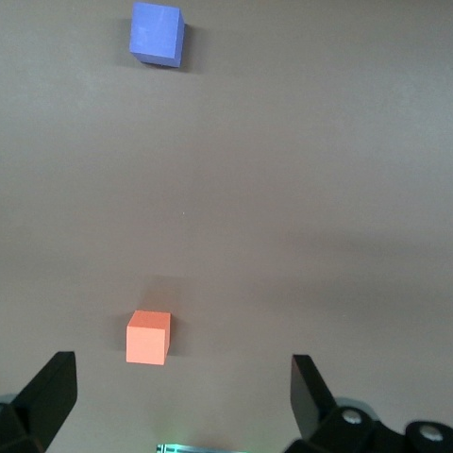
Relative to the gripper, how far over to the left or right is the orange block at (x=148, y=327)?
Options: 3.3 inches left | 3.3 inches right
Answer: 3.3 inches left
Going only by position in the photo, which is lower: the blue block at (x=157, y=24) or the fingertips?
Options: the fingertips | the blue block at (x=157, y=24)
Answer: the fingertips
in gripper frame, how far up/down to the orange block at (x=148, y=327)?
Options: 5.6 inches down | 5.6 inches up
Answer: 5.6 inches down
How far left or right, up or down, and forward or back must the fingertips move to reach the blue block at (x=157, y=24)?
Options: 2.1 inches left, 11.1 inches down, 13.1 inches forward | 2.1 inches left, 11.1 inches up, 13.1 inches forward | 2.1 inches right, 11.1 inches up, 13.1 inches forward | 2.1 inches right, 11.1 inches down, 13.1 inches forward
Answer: 2.1 inches left, 11.1 inches up, 13.1 inches forward
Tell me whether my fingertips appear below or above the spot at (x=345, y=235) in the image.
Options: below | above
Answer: below
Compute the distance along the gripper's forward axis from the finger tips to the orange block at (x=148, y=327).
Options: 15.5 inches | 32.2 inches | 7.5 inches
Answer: 15.5 inches
